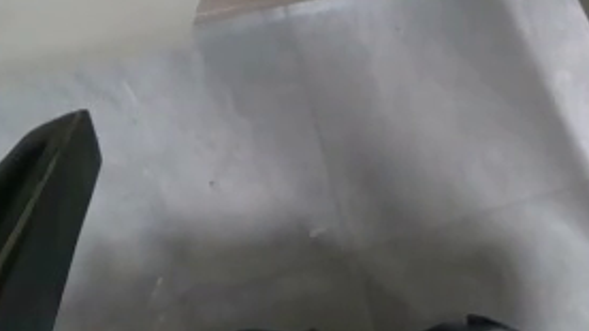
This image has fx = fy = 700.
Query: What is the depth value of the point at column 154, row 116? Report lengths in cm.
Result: 66.8
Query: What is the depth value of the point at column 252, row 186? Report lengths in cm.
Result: 69.1
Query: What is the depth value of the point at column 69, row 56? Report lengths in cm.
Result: 46.2
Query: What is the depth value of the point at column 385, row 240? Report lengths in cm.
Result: 72.3
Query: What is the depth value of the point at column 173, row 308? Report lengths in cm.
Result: 66.6
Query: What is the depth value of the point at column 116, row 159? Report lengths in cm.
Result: 65.9
